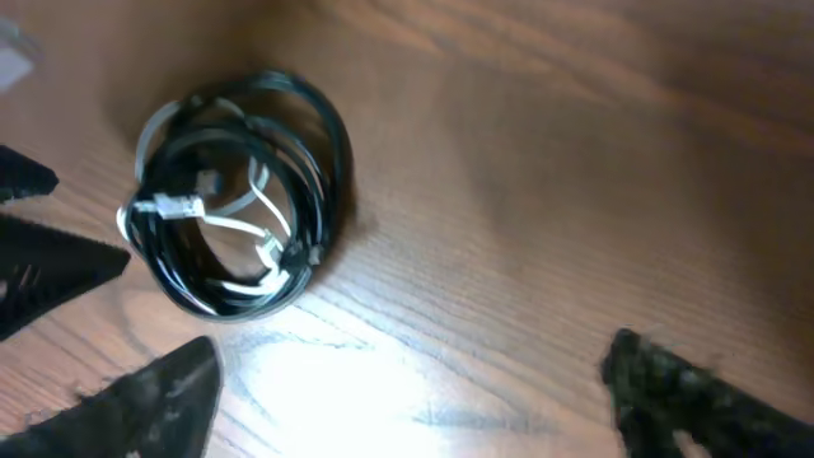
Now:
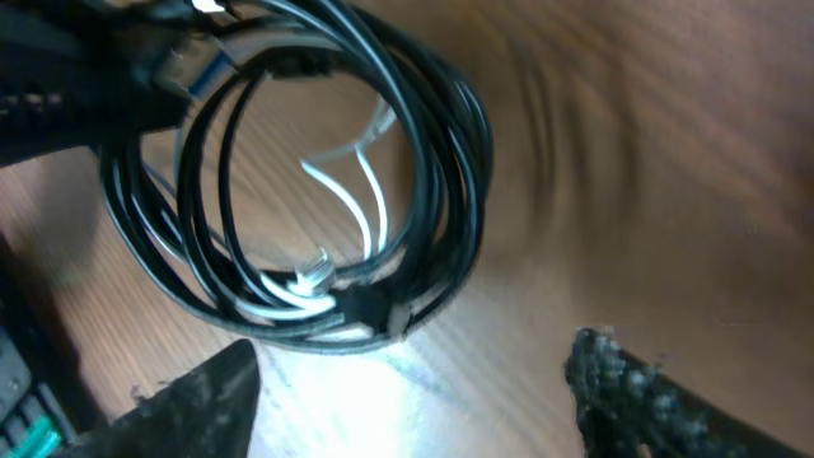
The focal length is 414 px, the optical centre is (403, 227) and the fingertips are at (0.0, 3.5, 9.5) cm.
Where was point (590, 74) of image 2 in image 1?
[385, 7]
